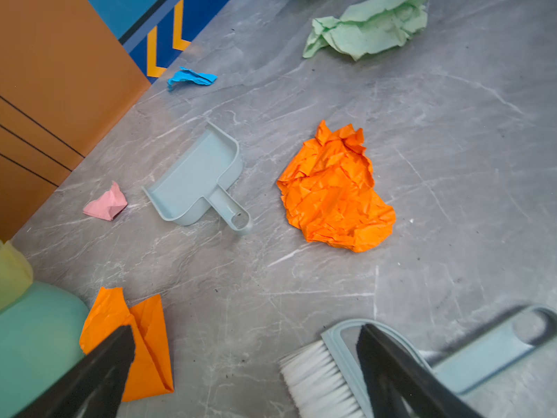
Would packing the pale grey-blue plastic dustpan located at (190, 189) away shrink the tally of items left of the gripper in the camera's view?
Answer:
yes
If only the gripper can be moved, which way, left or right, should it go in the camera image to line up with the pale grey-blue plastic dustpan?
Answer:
left
